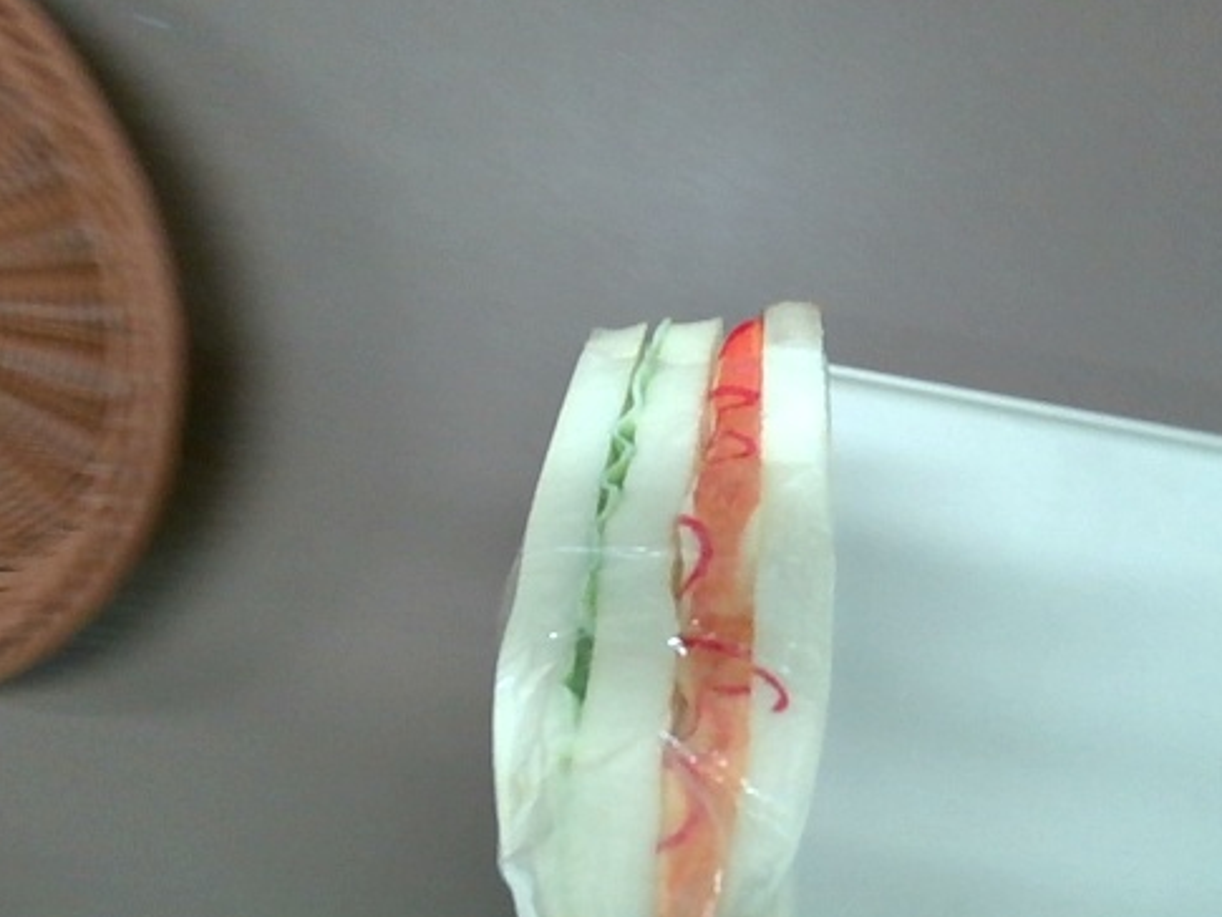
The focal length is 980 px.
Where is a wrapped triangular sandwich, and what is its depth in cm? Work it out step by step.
Pixel: (671, 671)
Edges: (497, 683), (830, 683)
Apparent span = 830 - 497 = 333 px
True span ≈ 4.7 cm
Distance from the camera = focal length × true span / apparent span = 980 × 4.7 / 333 = 13.8 cm
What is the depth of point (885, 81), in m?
0.35
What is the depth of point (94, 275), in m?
0.36
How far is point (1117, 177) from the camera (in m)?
0.36
